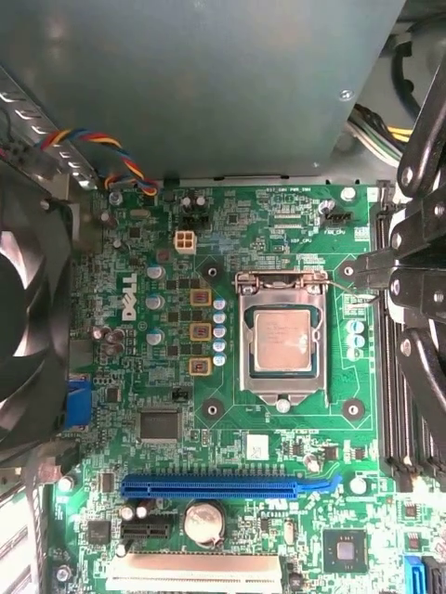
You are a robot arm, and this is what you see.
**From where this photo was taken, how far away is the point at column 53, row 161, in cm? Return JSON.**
{"result_cm": 12.2}

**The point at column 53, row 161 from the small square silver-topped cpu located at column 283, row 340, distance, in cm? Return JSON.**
{"result_cm": 13.1}

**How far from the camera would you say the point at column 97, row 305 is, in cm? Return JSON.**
{"result_cm": 20.3}

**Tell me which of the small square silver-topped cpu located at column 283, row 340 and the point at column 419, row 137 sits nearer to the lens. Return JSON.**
{"result": "point at column 419, row 137"}

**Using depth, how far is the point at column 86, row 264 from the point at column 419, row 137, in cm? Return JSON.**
{"result_cm": 17.2}

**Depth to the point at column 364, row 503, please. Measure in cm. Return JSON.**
{"result_cm": 19.0}

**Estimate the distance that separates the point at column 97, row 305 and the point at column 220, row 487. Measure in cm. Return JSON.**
{"result_cm": 11.6}

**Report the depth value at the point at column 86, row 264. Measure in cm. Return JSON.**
{"result_cm": 20.6}

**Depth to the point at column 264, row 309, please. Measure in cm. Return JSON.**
{"result_cm": 19.6}

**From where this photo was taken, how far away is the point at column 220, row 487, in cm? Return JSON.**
{"result_cm": 18.2}

